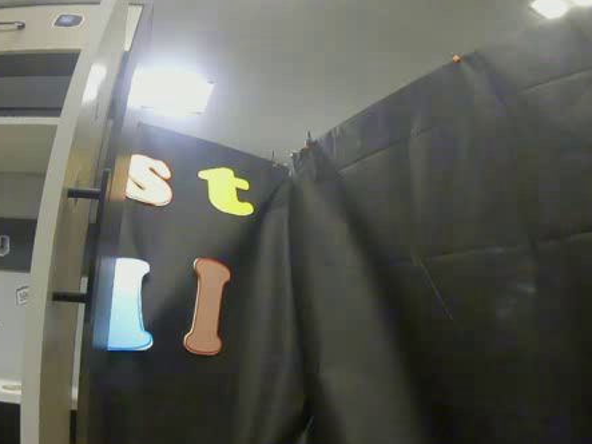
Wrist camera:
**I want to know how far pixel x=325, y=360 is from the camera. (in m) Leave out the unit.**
1.181

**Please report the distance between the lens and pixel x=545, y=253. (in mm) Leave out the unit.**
769

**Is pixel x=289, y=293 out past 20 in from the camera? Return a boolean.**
true

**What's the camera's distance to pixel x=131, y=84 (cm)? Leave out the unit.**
59.8

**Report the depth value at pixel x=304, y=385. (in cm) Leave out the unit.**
126.7

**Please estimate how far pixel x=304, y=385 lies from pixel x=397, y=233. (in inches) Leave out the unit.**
24.4

